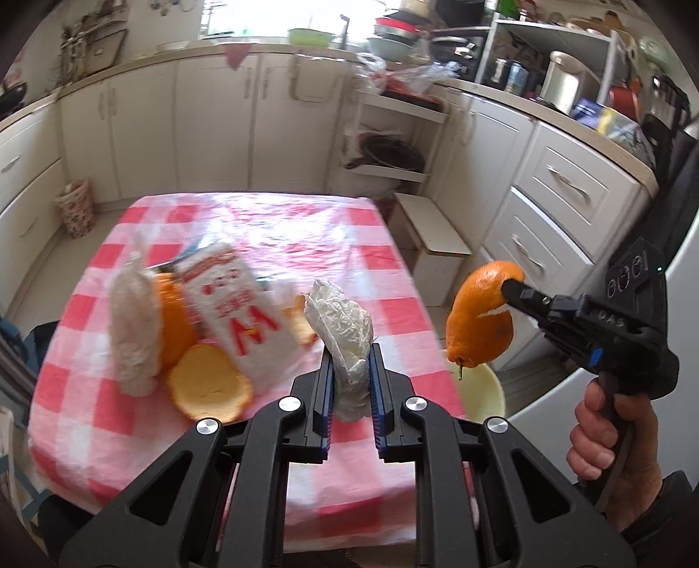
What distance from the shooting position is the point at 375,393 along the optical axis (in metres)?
0.09

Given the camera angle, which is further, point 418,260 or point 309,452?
point 418,260

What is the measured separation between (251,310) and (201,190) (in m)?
1.18

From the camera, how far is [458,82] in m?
0.76

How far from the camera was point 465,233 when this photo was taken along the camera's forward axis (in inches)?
34.29

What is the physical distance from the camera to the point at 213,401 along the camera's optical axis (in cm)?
19.8

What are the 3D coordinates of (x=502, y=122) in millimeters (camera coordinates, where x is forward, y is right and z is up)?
(622, 480, 502)

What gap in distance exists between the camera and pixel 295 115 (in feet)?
3.20

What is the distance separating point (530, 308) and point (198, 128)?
50.86 inches

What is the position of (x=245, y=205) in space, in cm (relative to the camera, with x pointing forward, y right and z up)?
(45.3, -18.7, 14.5)

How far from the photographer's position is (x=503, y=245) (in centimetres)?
69.5

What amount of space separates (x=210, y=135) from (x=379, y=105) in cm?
73.5

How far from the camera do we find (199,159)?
1.01 metres

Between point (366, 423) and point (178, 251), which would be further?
point (178, 251)

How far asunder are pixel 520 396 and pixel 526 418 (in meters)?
0.39

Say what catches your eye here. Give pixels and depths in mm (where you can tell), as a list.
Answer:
- white step stool (433, 236): 844 mm
- red-checked table (271, 227): 419 mm
- crumpled white tissue (345, 337): 110 mm
- patterned basket (77, 208)

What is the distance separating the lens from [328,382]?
0.09 metres

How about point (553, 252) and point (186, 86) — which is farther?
point (186, 86)
